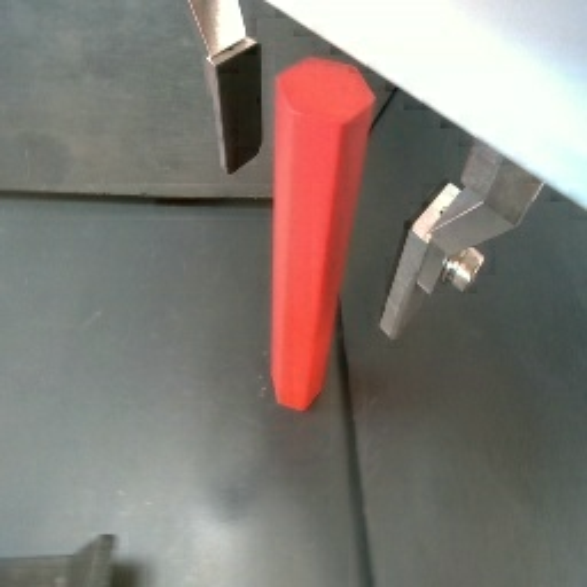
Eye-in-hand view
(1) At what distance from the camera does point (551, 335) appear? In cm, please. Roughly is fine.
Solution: 16cm
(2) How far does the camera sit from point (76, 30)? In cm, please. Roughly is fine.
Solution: 29cm
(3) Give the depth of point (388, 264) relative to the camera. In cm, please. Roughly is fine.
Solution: 24cm
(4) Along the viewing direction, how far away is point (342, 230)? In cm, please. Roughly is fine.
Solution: 14cm
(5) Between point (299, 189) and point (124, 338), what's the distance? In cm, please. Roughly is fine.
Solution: 17cm
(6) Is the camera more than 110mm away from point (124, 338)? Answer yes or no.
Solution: Yes
